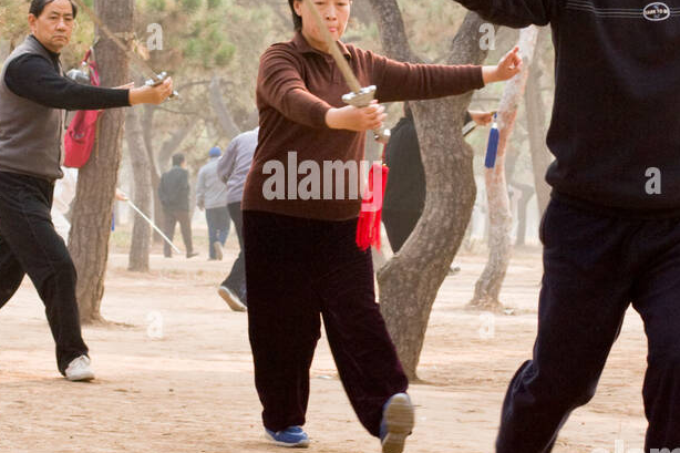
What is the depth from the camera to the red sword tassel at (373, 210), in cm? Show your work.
Edge pixels: (376, 160), (366, 250)
Actual size parallel to the image plane ≈ 36.4 cm
Size in pixels = √((376 − 366)² + (250 − 160)²) = 91 px
Focal length ≈ 1690 px
Depth = focal length × actual size ÷ size in pixels = 1690 × 36.4 ÷ 91 = 676.0 cm
